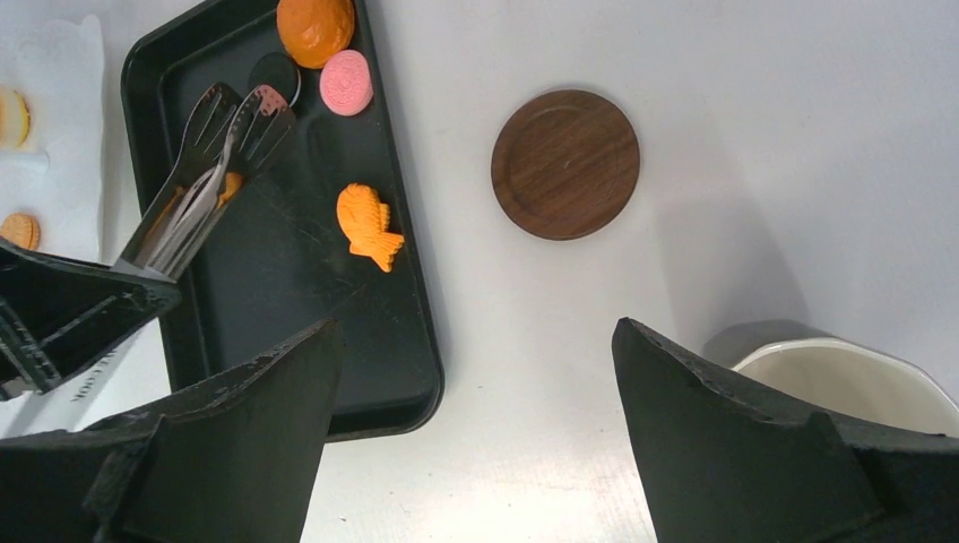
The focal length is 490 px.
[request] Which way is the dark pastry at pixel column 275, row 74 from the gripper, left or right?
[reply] Left.
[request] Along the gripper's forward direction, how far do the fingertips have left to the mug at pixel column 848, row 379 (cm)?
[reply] 2.6 centimeters.
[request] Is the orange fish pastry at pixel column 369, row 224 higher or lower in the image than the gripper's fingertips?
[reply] Higher.
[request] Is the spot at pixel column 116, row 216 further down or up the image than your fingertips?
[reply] Up.
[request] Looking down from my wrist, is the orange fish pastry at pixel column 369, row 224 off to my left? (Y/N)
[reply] Y.
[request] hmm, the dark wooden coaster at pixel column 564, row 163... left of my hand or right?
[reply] Right.
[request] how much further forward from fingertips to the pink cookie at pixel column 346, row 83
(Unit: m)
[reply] 0.236 meters.
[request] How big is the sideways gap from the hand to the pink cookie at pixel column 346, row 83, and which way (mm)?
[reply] 94 millimeters left.
